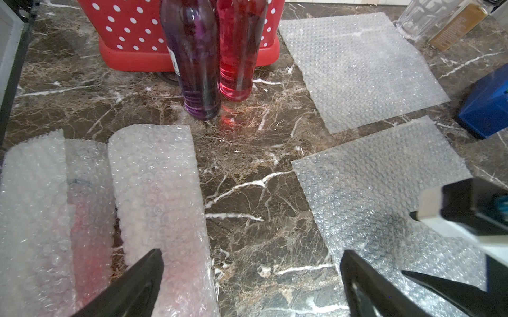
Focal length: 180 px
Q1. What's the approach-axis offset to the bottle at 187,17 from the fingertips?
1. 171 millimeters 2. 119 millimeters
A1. 2

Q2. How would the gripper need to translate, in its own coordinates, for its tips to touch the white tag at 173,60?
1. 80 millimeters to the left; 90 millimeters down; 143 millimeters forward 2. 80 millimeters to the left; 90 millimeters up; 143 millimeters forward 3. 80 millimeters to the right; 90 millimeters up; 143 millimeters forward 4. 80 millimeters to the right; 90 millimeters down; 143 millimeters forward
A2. 2

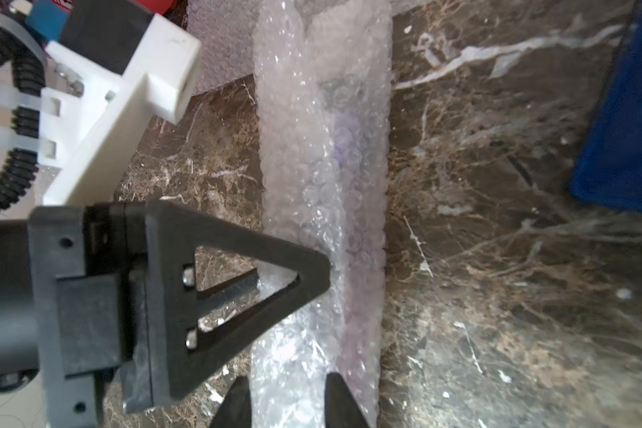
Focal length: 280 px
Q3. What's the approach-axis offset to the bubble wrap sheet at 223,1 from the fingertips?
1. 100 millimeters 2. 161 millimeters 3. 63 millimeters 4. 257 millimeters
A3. 4

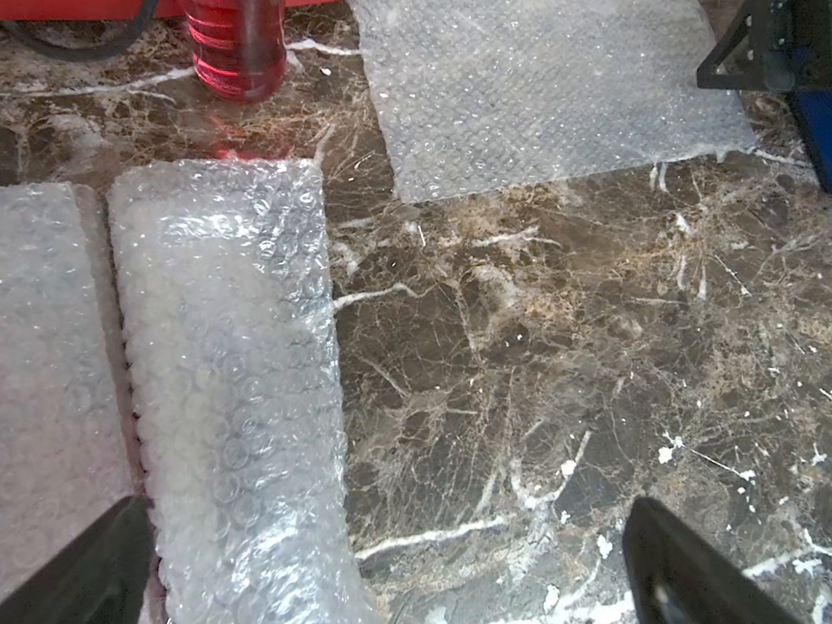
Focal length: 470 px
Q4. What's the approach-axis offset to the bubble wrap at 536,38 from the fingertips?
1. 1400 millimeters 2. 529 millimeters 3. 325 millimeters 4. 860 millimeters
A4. 3

